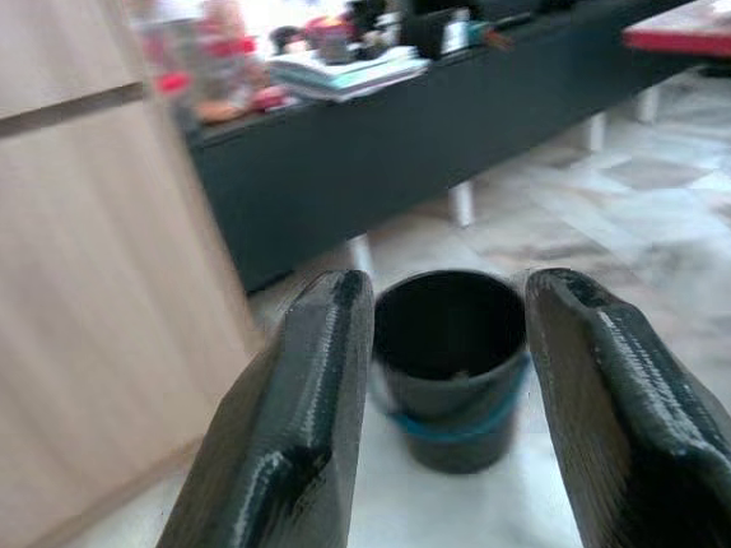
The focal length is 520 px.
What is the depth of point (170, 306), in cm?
83.1
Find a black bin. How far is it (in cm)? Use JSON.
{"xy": [462, 403], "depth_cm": 80.3}
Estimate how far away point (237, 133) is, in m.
0.958
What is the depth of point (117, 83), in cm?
67.4
